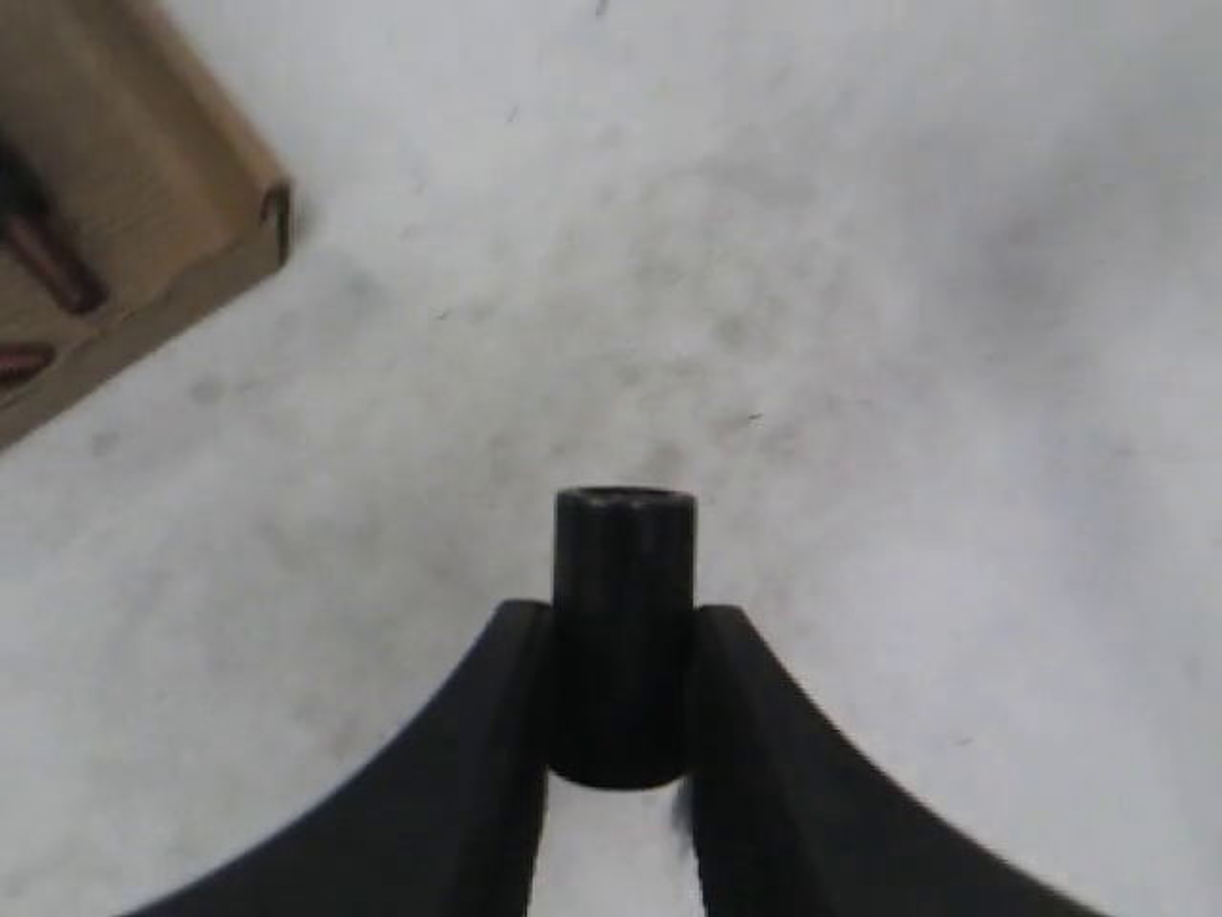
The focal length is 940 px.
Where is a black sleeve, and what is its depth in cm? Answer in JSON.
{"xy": [623, 574], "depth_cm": 11.1}
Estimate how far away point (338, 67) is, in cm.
29.3
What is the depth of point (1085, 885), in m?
0.294
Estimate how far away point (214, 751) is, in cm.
24.2
